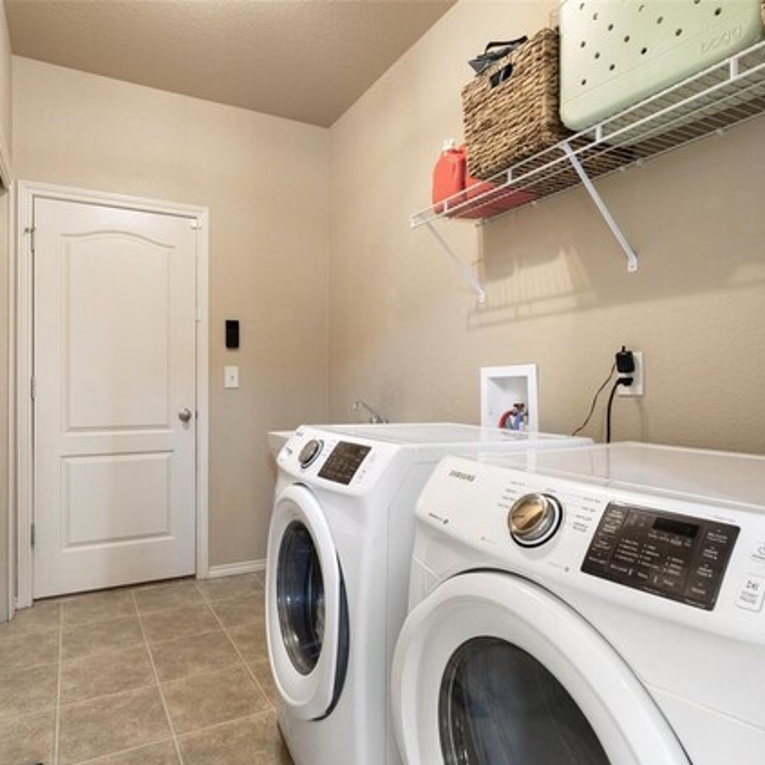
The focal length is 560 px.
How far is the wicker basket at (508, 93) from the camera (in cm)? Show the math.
Opposite edges: (554, 27), (473, 177)
Real span ≈ 44.9 cm
Span in pixels = √((554 - 473)² + (177 - 27)²) = 170 px
Depth = focal length × real span / span in pixels = 560 × 44.9 / 170 = 147.9 cm
